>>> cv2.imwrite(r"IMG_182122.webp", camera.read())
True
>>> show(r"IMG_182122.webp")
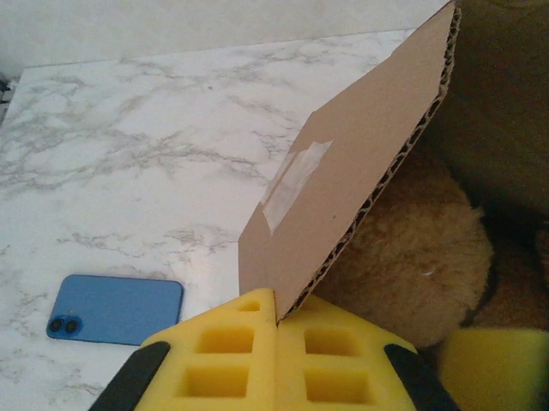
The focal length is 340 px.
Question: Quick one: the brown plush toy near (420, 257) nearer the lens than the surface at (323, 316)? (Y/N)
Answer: N

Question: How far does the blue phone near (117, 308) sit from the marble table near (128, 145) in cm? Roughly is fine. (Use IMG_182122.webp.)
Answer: 23 centimetres

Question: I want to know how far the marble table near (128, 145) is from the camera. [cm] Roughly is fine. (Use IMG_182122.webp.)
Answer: 48 centimetres

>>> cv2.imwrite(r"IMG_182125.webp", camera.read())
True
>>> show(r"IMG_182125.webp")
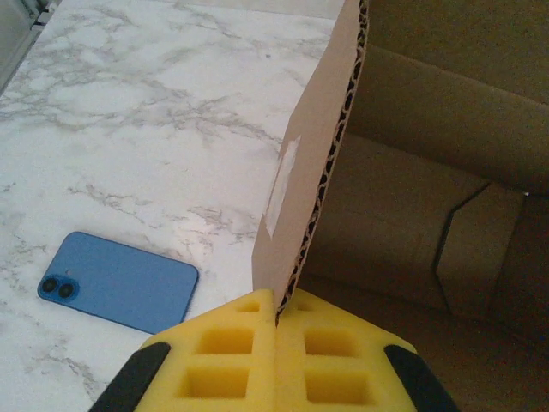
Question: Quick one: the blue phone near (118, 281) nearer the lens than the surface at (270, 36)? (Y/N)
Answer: Y

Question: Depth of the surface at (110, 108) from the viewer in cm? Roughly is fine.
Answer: 42 centimetres

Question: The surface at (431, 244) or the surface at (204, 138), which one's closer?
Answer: the surface at (431, 244)

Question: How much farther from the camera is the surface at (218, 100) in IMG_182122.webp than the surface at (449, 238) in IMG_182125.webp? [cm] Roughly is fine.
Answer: 23 centimetres

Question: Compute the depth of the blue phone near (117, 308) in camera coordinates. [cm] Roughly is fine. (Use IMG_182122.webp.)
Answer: 37 centimetres

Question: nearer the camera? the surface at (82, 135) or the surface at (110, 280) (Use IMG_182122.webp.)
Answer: the surface at (110, 280)

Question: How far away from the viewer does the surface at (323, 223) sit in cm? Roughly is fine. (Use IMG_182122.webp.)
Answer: 9 centimetres

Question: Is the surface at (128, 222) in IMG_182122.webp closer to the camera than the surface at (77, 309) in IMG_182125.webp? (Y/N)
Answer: N

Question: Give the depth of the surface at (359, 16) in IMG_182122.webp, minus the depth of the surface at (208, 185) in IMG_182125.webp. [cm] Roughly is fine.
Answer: 14 centimetres

